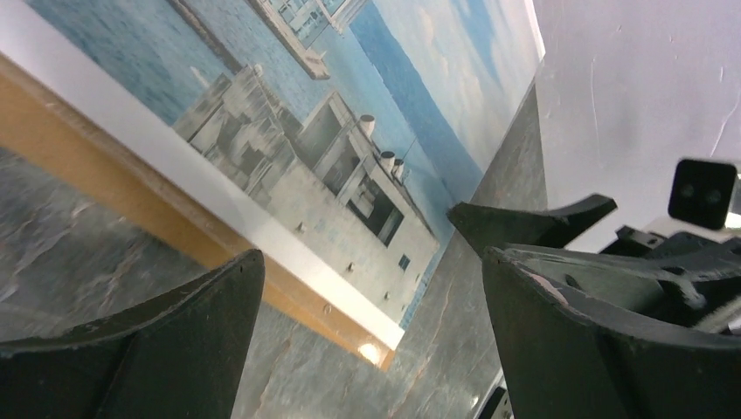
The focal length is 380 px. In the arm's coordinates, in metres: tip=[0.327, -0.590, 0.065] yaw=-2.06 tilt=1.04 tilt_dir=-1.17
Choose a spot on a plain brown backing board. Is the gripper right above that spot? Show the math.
Plain brown backing board: pixel (105, 170)
Spot straight below the gripper: (302, 241)
Offset right in the picture ≈ -0.075 m
Offset up in the picture ≈ 0.036 m
Picture right, in the arm's axes = (cos(yaw), sin(yaw)) = (cos(-2.06), sin(-2.06)) = (-0.470, -0.883)
Picture up, in the arm's axes = (-sin(yaw), cos(yaw)) = (0.883, -0.470)
Move = offset right × picture right + offset up × picture up = -0.075 × (-0.470, -0.883) + 0.036 × (0.883, -0.470) = (0.067, 0.049) m
Goal = tip + move = (0.327, -0.590) + (0.067, 0.049) = (0.394, -0.541) m
Distance to move = √(0.067² + 0.049²) = 0.083 m
Lined up (within 0.02 m)? 0.083 ≥ 0.02, so no
